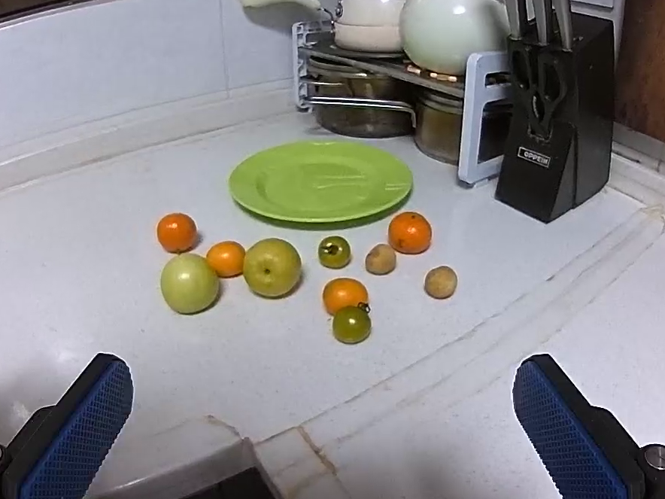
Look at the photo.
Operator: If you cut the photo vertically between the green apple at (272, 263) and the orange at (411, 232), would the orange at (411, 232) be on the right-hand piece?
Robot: yes
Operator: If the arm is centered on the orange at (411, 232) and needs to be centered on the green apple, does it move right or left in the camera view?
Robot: left
